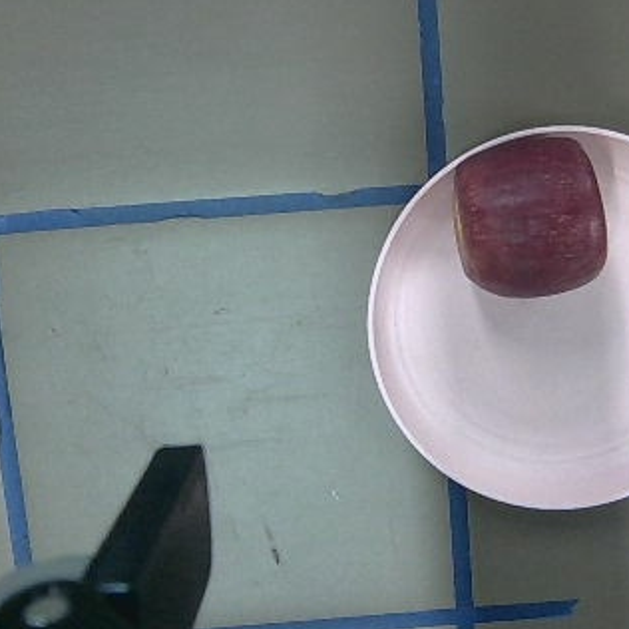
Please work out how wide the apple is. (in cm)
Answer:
6.6 cm.
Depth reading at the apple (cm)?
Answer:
40.6 cm.
